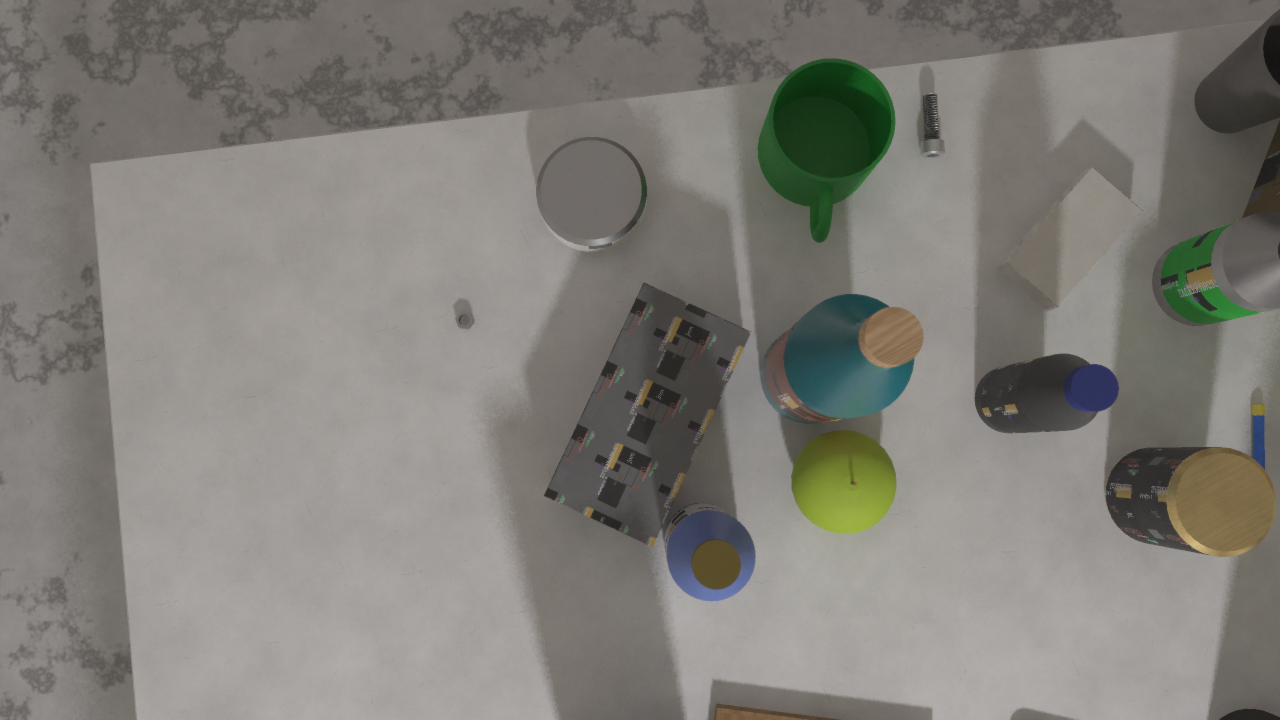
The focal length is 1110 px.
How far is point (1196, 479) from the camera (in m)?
0.749
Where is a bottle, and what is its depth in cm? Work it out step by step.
Pixel: (708, 552)
Edges: (676, 583), (738, 521)
Apparent size = √((738 − 676)² + (583 − 521)²) = 88 px
True size ≈ 5.7 cm
Distance from the camera = focal length × true size / apparent size = 1110 × 5.7 / 88 = 71.9 cm
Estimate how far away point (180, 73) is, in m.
1.681
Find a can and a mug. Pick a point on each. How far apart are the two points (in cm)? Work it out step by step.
Can: pixel (592, 194), depth ≈ 84.4 cm
Mug: pixel (825, 136), depth ≈ 87.8 cm
Difference across the image ≈ 19.0 cm
Depth difference = 87.8 − 84.4 = 3.4 cm
Distance = √(difference across the image² + depth difference²) = √(19.0² + 3.4²) = 19.3 cm
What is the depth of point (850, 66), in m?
0.804
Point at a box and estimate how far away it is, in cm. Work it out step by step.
Pixel: (647, 414)
Edges: (598, 520), (696, 307)
Apparent size = √((696 − 598)² + (520 − 307)²) = 234 px
True size ≈ 17.0 cm
Distance from the camera = focal length × true size / apparent size = 1110 × 17.0 / 234 = 80.6 cm
